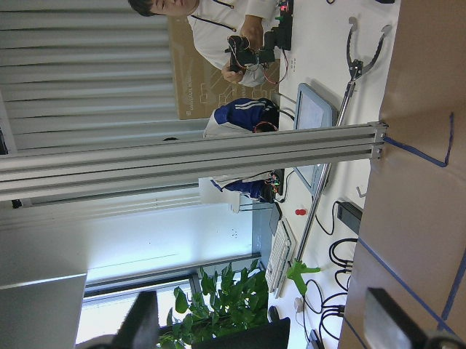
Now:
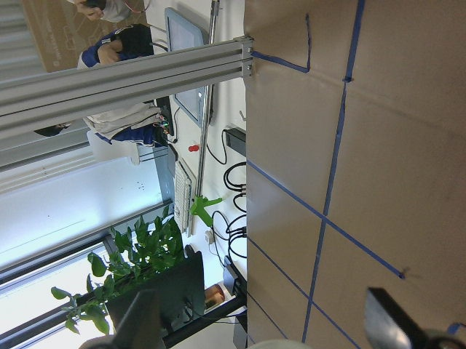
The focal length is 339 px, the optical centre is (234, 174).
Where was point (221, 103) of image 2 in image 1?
[338, 176]
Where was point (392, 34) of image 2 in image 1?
out of view
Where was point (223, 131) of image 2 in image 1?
[336, 202]
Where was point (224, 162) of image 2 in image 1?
[330, 233]
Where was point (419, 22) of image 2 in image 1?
out of view
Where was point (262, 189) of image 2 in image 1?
[371, 272]
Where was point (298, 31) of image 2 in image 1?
[440, 127]
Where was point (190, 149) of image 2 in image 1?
[296, 212]
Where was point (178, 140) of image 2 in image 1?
[286, 201]
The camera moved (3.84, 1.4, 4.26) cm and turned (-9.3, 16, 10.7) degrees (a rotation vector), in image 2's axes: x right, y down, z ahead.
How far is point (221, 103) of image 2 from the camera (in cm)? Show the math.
Match in image 1: (338, 176)
Lens distortion: small
Without the rotation = (338, 176) rotated by (9.3, -16, -10.7) degrees = (235, 111)
Disparity in x = 235 - 221 = 14 px
Pixels from centre = 235 - 234 = 1 px
Depth = (focal length * move right - pixels from centre * move ahead) / disparity = (339 * 3.84 - 1 * 4.26) / 14 = (1301.76 - 4.26) / 14 = 1297.5 / 14 = 92.7 cm
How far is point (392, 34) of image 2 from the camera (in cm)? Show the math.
Match in image 1: out of view, so can't triangulate
Depth by eye ≈ 38.7 cm
